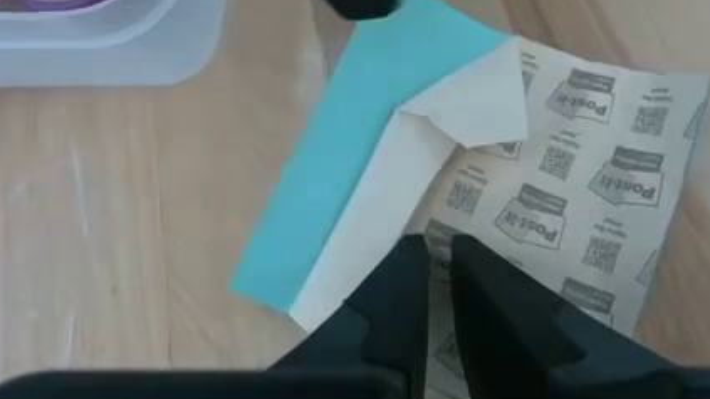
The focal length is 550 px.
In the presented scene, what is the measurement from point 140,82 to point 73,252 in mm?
42

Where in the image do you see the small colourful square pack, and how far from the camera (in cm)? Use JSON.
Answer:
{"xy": [353, 180], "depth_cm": 11.1}

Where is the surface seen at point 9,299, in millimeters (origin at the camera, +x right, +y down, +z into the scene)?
(-78, 22, 129)

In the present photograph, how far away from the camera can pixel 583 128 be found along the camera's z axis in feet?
0.34

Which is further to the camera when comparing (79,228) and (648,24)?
(79,228)

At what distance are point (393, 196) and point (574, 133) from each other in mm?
38

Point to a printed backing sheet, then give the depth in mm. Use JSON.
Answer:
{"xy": [588, 180], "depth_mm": 102}

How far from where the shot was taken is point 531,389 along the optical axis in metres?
0.06

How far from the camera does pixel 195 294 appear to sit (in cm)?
11.7

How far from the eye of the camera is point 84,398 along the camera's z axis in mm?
38

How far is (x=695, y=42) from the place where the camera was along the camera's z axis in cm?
10.4

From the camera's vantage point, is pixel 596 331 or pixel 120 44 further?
pixel 120 44

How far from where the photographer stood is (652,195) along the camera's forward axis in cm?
9.8

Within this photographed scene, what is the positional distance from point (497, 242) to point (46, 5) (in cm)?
11.7

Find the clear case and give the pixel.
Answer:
[36,52]

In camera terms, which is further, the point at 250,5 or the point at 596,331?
the point at 250,5

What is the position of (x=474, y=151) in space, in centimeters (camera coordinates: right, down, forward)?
(2.4, -1.0, 10.8)

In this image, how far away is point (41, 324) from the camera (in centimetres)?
12.5

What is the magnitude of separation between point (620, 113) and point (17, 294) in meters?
0.14

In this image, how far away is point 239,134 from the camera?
0.12 m
